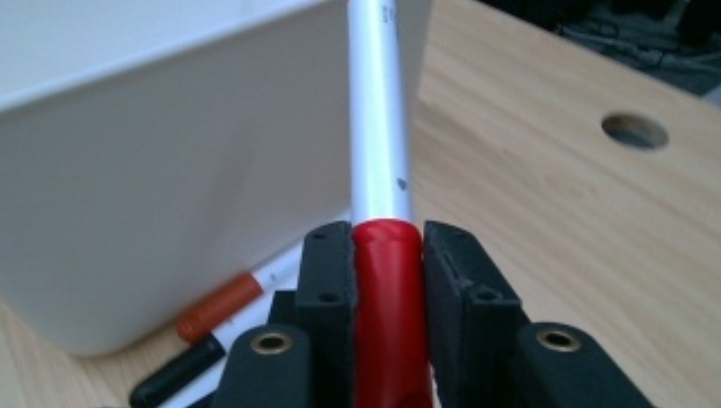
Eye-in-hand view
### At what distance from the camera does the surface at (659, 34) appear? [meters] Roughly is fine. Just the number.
1.93

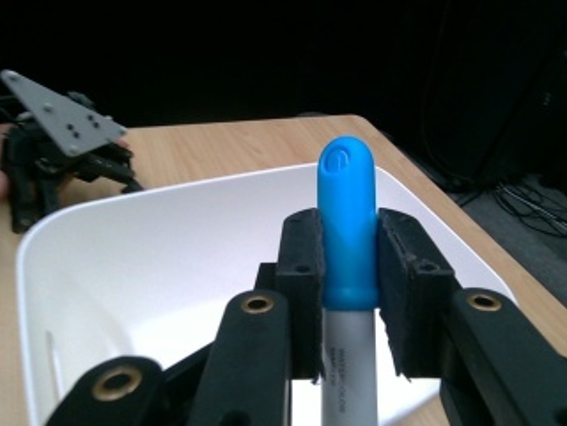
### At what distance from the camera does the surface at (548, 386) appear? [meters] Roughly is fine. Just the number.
0.05

